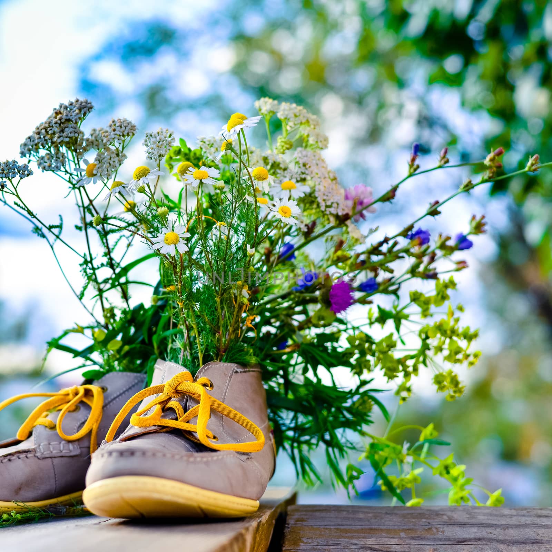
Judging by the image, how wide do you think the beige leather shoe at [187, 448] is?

7.9cm.

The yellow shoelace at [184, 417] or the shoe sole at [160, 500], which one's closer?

The shoe sole.

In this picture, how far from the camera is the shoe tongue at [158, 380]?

38.4cm.

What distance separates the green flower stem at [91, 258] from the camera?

43.4cm.

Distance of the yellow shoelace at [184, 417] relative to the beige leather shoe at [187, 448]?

1.8cm.

